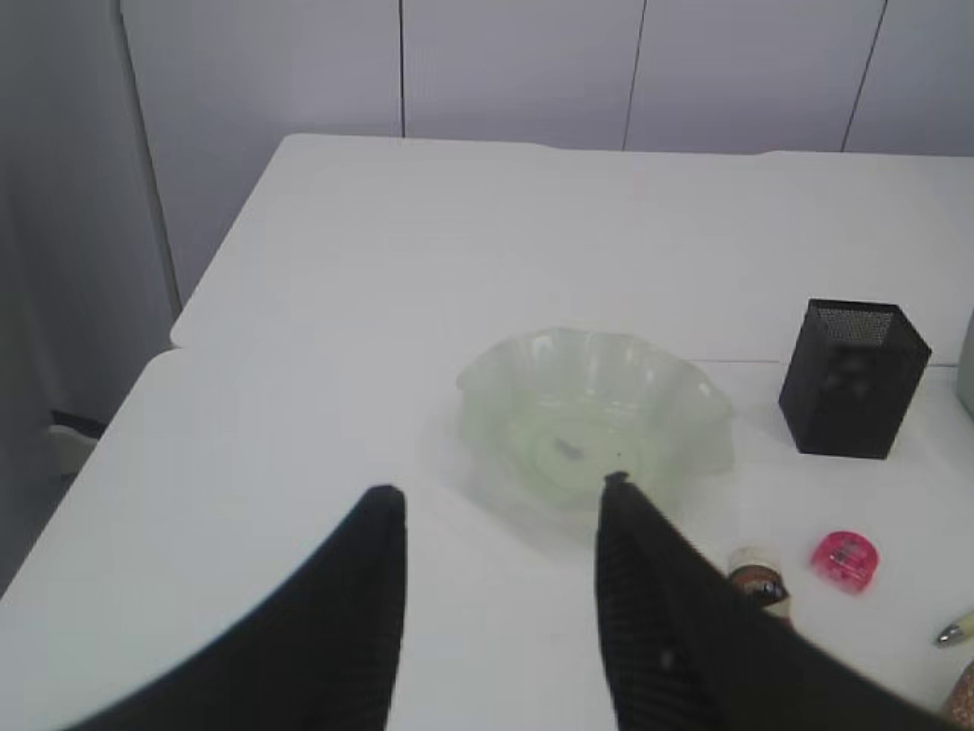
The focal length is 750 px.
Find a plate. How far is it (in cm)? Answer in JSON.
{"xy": [502, 373], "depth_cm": 61.9}
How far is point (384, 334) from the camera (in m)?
0.729
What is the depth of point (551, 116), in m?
1.150
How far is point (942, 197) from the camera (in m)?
1.073
